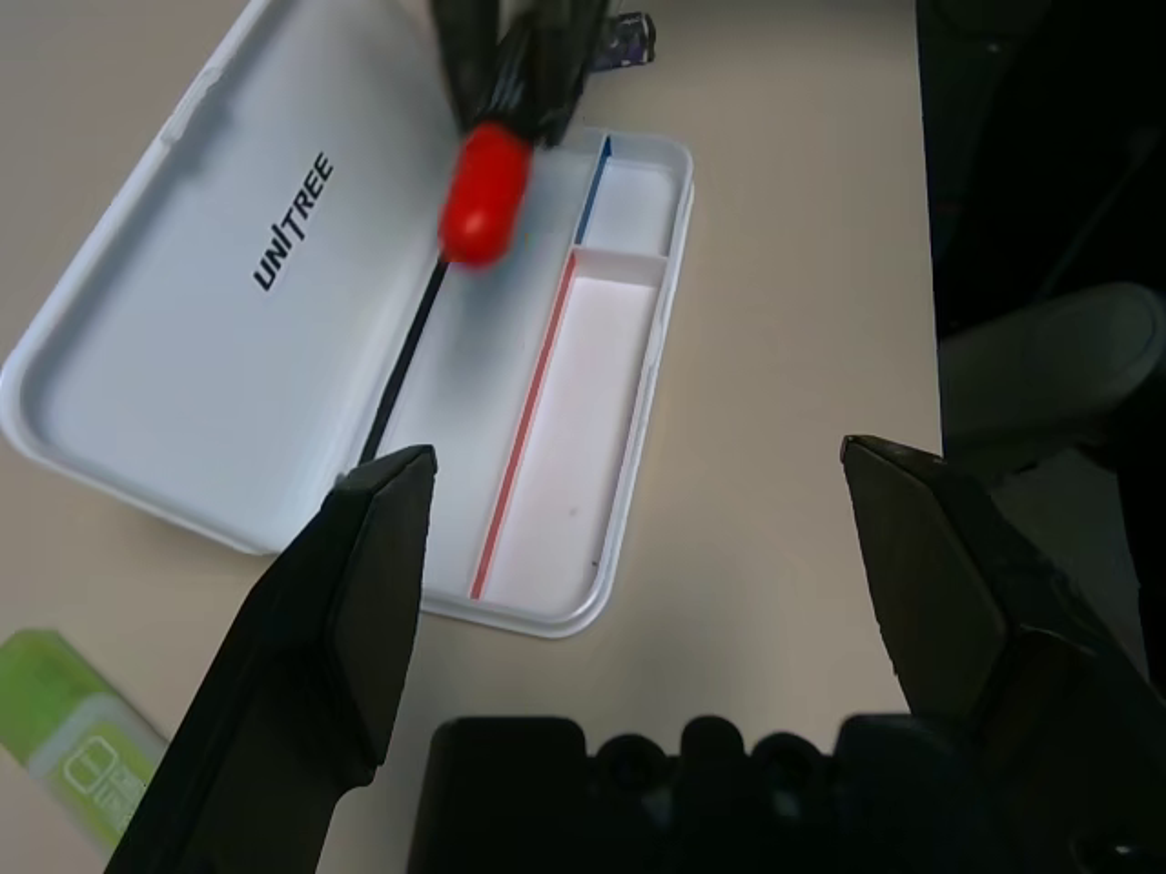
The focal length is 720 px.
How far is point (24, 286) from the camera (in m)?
0.263
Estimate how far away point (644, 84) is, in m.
0.321
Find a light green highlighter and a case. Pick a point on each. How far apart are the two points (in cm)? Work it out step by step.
Light green highlighter: at (70, 729), depth ≈ 19.4 cm
Case: at (201, 372), depth ≈ 18.8 cm
Difference across the image ≈ 10.4 cm
Depth difference = 19.4 - 18.8 = 0.6 cm
Total distance = sqrt(difference across the image^2 + depth difference^2) = sqrt(10.4^2 + 0.6^2) = 10.4 cm
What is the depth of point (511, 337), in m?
0.254
